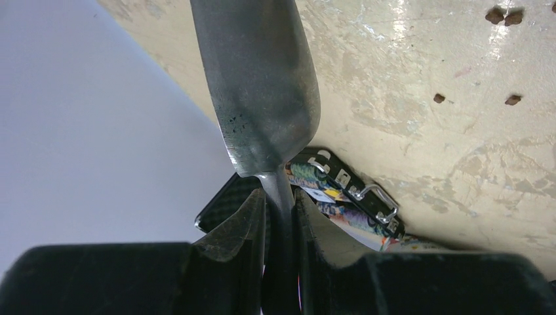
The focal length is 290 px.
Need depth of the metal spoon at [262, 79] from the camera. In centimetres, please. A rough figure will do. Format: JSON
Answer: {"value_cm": 10}
